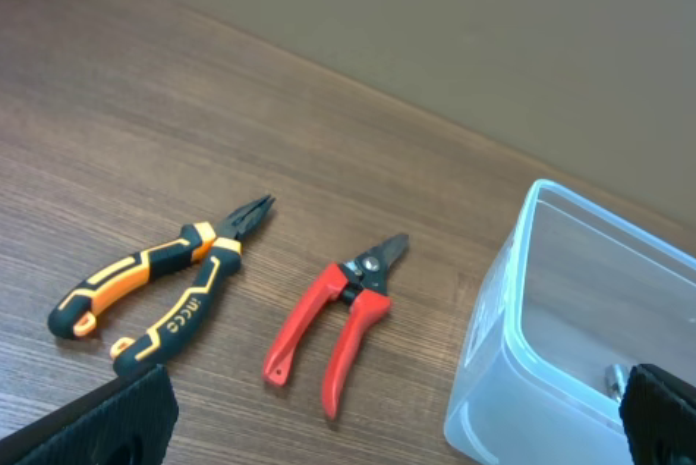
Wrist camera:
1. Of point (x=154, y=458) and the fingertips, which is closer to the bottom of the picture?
point (x=154, y=458)
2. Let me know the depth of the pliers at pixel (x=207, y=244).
28.9 cm
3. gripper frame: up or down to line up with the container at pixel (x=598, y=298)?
down
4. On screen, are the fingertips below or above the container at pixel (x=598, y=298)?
below
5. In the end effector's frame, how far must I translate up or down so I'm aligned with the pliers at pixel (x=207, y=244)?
down: 6.9 cm
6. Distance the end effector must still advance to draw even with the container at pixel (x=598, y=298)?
23.5 cm
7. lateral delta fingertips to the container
right: 15.3 cm
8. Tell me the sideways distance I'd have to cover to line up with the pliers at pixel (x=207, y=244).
left: 11.9 cm
